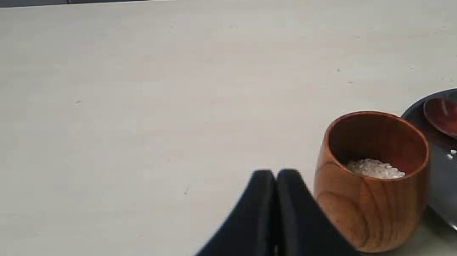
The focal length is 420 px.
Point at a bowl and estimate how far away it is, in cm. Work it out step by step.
Location: (376, 211)
Edges: (364, 251), (377, 111)
Span in the image = √((377 − 364)² + (251 − 111)²) = 141 px
Physical span ≈ 9.2 cm
Depth = focal length × physical span / span in the image = 420 × 9.2 / 141 = 27.4 cm
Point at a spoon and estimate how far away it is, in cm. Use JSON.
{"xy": [444, 114], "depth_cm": 39.9}
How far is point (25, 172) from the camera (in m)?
0.36
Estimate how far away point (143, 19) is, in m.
0.61
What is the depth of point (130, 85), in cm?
46.8
